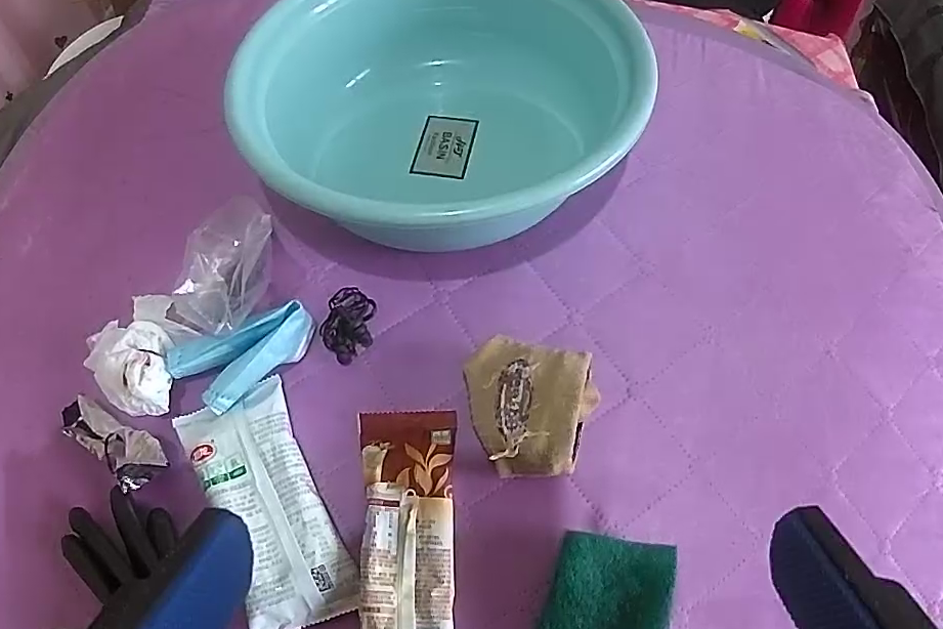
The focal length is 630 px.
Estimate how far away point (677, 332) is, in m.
0.381
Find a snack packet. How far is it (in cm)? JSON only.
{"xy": [405, 612], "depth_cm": 29.6}
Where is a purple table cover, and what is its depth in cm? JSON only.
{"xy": [770, 288], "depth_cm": 39.4}
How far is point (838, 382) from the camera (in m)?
0.363
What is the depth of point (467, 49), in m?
0.467
